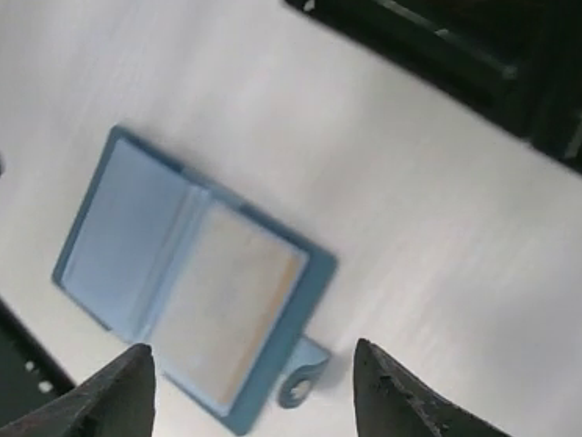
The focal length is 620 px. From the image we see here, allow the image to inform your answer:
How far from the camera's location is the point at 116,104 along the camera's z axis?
0.35 m

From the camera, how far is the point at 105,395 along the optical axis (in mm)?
102

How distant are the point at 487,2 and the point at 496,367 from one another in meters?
0.14

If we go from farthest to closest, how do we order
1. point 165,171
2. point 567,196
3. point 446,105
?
point 165,171
point 446,105
point 567,196

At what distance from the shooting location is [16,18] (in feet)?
1.31

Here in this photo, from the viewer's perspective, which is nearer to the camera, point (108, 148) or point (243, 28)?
point (243, 28)

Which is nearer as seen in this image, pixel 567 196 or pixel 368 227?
pixel 567 196

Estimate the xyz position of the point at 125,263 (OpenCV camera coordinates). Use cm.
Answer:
(-9.1, 2.5, 33.3)

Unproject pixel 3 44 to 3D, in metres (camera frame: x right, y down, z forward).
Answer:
(-0.188, -0.114, 0.404)

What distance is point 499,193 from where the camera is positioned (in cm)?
25.2

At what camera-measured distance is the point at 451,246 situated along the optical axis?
259 mm

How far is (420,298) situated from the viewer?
26.4 cm

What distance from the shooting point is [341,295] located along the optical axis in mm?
281

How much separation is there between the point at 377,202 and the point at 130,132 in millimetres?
152

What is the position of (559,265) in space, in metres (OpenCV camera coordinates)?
(0.104, 0.018, 0.239)

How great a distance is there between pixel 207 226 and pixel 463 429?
23.1 cm

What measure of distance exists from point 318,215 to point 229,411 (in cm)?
10.7

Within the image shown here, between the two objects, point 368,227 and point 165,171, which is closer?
point 368,227

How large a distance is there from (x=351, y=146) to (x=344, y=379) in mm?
106

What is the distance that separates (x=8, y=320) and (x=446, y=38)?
0.32 meters

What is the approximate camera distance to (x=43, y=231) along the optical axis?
1.237ft

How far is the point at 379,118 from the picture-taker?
0.28 meters

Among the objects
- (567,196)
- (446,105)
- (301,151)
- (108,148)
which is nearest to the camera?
(567,196)
